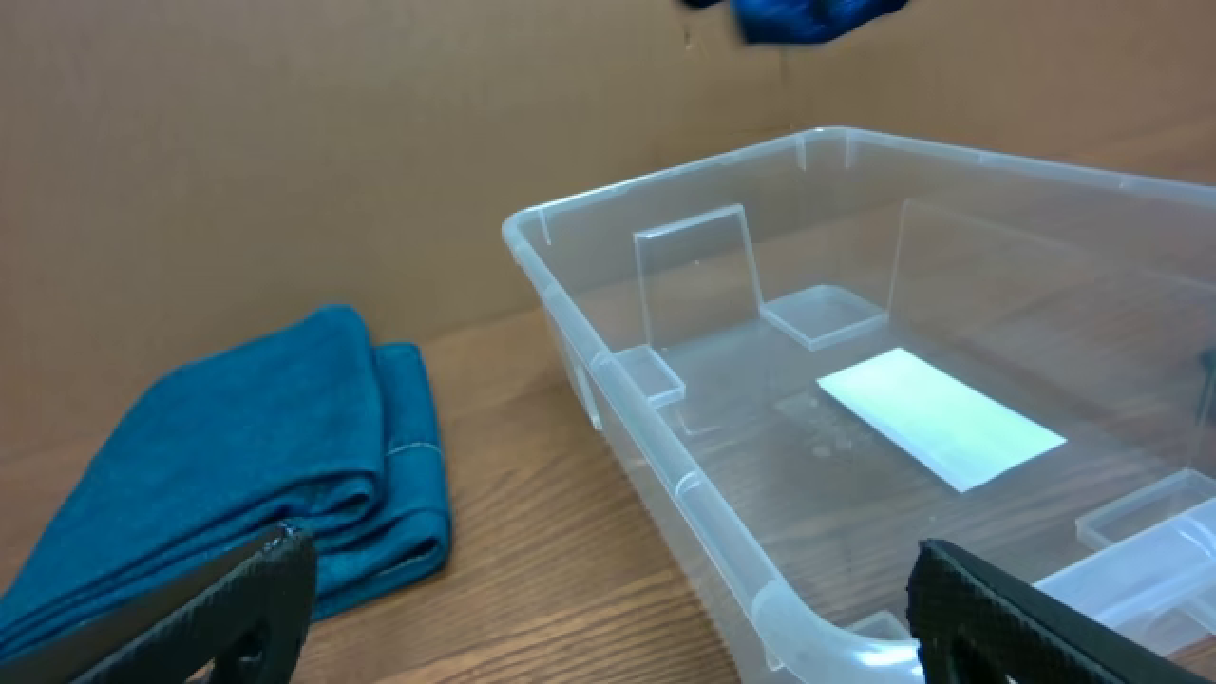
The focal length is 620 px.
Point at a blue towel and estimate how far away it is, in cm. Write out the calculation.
Pixel: (249, 474)
Endpoints: (69, 497), (444, 448)
Span in pixels = sqrt((444 - 69)^2 + (497 - 448)^2) = 378 px
Real span: about 23.3 cm
Distance = focal length * real span / span in pixels = 620 * 23.3 / 378 = 38.2 cm
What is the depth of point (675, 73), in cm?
57.3
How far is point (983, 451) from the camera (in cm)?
33.0
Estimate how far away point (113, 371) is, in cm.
54.1
